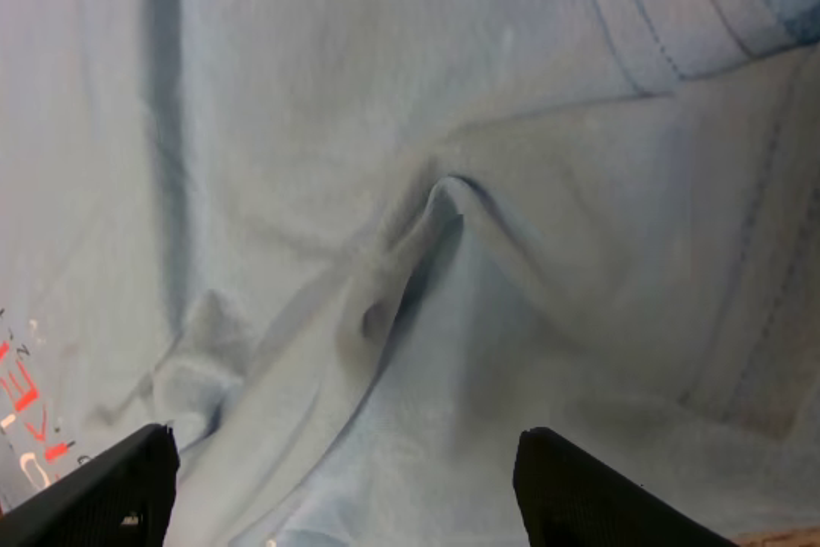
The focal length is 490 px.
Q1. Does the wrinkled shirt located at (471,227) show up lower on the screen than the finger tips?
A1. No

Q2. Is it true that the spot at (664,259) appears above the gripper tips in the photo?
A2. Yes

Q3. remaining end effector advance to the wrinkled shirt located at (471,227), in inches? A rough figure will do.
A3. 2in

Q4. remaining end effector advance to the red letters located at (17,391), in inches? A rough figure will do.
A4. 9in

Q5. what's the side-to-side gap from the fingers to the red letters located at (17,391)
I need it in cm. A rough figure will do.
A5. Left by 26cm

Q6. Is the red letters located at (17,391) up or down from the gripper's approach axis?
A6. Down

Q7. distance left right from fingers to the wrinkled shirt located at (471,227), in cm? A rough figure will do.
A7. Right by 3cm

